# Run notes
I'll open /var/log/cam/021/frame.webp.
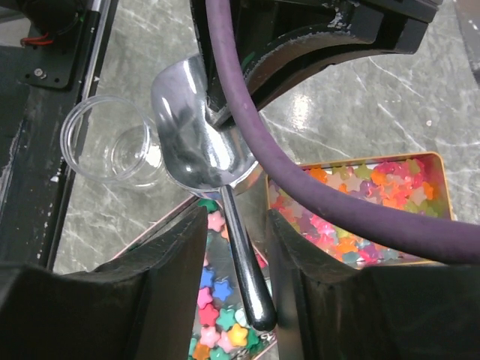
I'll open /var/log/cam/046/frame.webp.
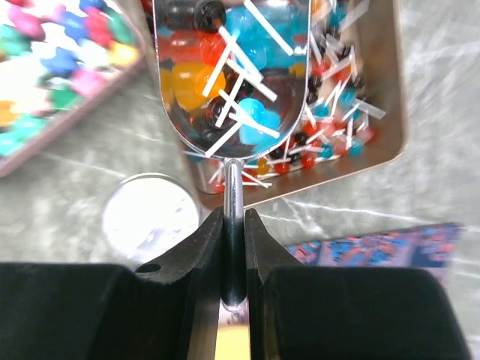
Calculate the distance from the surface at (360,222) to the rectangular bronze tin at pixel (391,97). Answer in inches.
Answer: 5.5
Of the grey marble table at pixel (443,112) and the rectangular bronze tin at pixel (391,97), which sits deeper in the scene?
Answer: grey marble table
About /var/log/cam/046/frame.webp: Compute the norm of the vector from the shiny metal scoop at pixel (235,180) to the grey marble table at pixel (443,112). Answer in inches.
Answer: 11.5
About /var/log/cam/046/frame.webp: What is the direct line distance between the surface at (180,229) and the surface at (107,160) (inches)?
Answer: 3.5
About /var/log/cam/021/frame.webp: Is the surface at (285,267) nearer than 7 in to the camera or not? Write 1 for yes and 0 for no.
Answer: 1
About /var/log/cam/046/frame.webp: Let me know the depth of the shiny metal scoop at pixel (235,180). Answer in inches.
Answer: 5.1
